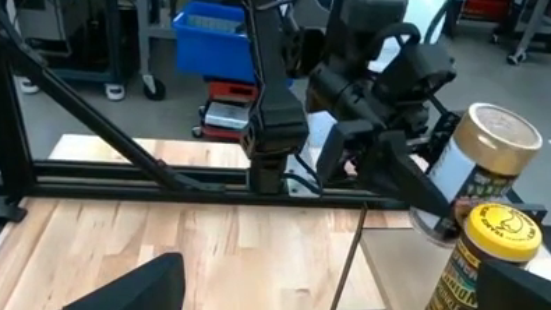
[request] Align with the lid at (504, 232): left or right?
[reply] right
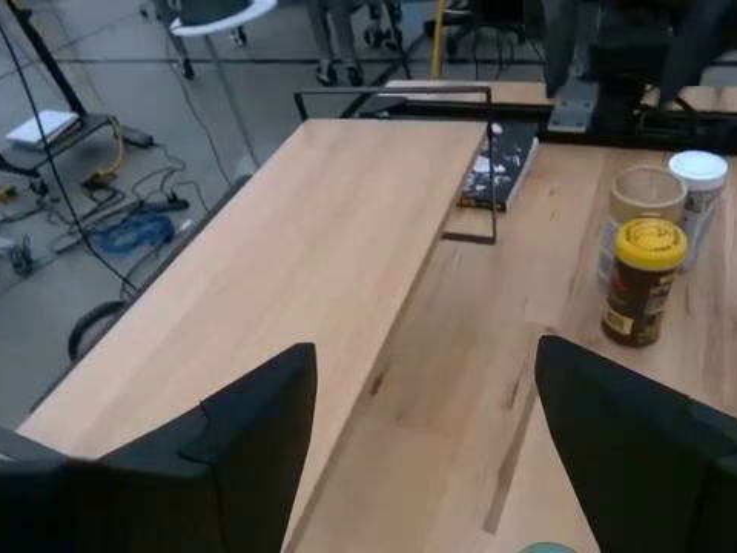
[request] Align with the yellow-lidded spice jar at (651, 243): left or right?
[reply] right
